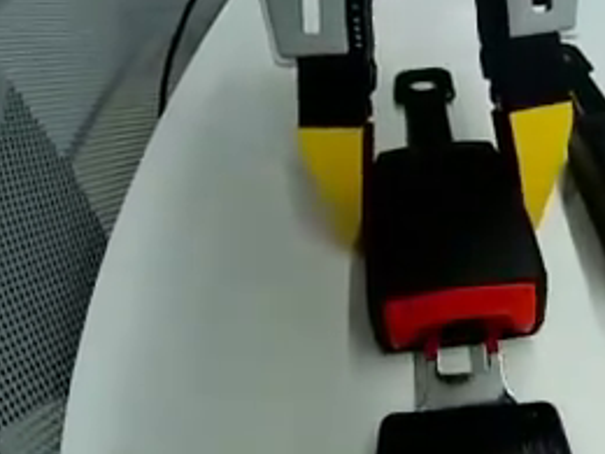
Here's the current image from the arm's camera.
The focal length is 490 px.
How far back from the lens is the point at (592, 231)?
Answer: roughly 16.1cm
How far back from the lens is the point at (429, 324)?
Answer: roughly 13.4cm
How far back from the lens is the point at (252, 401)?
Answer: roughly 15.4cm
